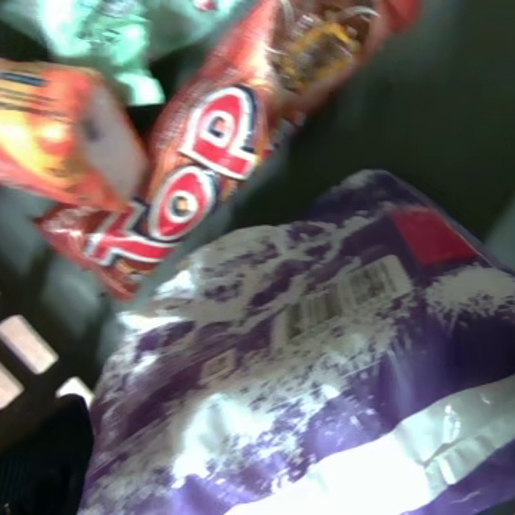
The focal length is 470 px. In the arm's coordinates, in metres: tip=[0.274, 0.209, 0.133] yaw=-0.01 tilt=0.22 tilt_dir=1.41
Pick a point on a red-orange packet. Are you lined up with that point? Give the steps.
Red-orange packet: pixel (25, 120)
Going straight down, the gripper lands at: (300, 271)
Offset right in the picture ≈ -0.086 m
Offset up in the picture ≈ 0.062 m
Picture right, in the arm's axes = (cos(yaw), sin(yaw)) = (cos(-0.01), sin(-0.01)) = (1.000, -0.010)
Picture up, in the arm's axes = (-sin(yaw), cos(yaw)) = (0.010, 1.000)
Move = offset right * picture right + offset up * picture up = -0.086 * (1.000, -0.010) + 0.062 * (0.010, 1.000) = (-0.085, 0.063) m
New position = tip + move = (0.274, 0.209) + (-0.085, 0.063) = (0.189, 0.272) m
Length of the move = sqrt((-0.085)^2 + 0.063^2) = 0.106 m
Lined up (within 0.02 m)? 0.106 >= 0.02, so no
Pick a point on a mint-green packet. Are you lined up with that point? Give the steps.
Mint-green packet: pixel (108, 36)
Going straight down, the gripper lands at: (300, 271)
Offset right in the picture ≈ -0.063 m
Offset up in the picture ≈ 0.089 m
Picture right, in the arm's axes = (cos(yaw), sin(yaw)) = (cos(-0.01), sin(-0.01)) = (1.000, -0.010)
Picture up, in the arm's axes = (-sin(yaw), cos(yaw)) = (0.010, 1.000)
Move = offset right * picture right + offset up * picture up = -0.063 * (1.000, -0.010) + 0.089 * (0.010, 1.000) = (-0.062, 0.090) m
New position = tip + move = (0.274, 0.209) + (-0.062, 0.090) = (0.212, 0.299) m
Length of the move = sqrt((-0.062)^2 + 0.090^2) = 0.109 m
Lined up (within 0.02 m)? 0.109 >= 0.02, so no
